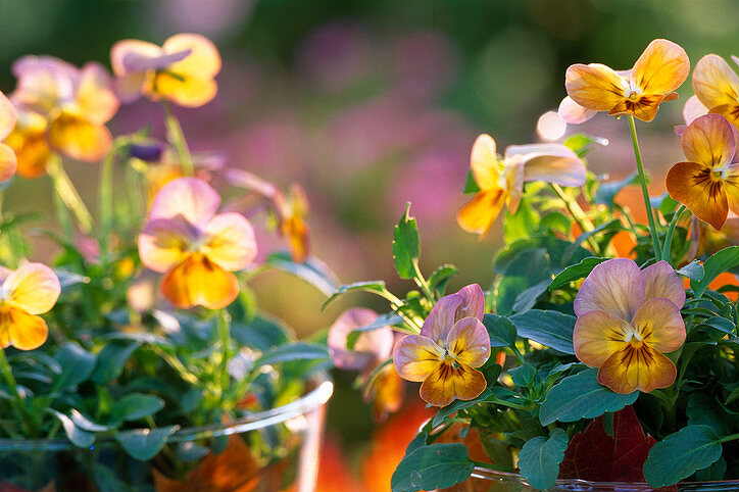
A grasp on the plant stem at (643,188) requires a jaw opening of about 0.002 m.
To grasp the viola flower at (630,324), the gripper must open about 0.032 m.
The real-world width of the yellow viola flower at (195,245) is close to 0.033 m.
